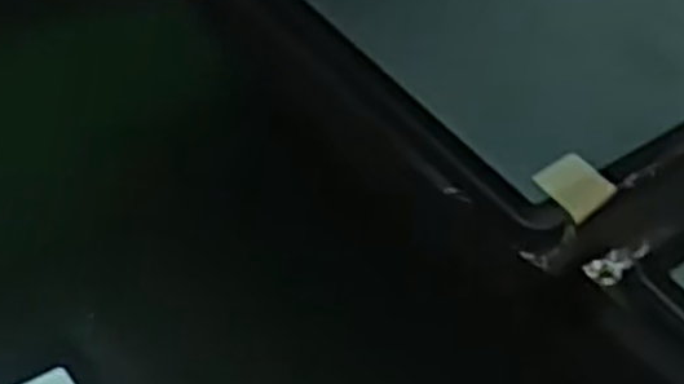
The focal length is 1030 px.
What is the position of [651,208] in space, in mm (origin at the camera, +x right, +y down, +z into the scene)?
(105, 6, 354)

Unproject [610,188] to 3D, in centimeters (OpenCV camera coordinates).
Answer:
(9.1, -0.1, 35.3)

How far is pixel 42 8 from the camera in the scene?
59.2 centimetres

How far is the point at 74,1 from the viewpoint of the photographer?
1.956 ft

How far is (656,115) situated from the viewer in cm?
38.9

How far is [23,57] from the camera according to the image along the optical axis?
0.586m

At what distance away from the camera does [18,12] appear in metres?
0.588

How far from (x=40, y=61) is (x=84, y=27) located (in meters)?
0.031

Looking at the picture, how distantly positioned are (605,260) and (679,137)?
6.7 centimetres

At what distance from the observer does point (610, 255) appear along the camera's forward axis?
342mm

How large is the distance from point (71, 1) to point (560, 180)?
1.155 feet

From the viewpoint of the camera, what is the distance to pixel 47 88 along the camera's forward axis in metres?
0.582

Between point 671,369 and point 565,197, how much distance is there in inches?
2.55

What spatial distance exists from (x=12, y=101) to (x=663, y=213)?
373mm

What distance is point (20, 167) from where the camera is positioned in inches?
22.47

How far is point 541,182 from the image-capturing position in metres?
0.347

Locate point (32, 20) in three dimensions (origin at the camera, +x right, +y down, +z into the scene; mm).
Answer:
(-176, -98, 590)
